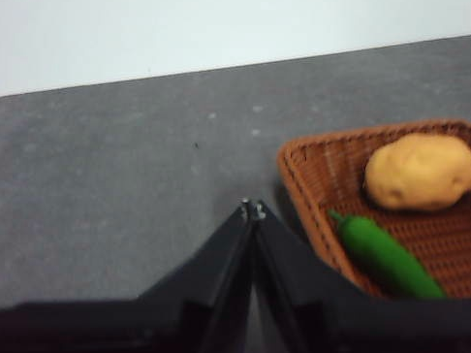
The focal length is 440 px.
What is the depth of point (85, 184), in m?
0.48
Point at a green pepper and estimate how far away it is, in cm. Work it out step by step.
Pixel: (387, 255)
Edges: (368, 275), (398, 242)
Size in pixels = sqrt((398 - 368)^2 + (275 - 242)^2) = 45 px
Real size: about 3.2 cm
Depth = focal length * real size / size in pixels = 440 * 3.2 / 45 = 31.3 cm
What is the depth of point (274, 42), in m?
0.81
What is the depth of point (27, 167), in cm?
53.0
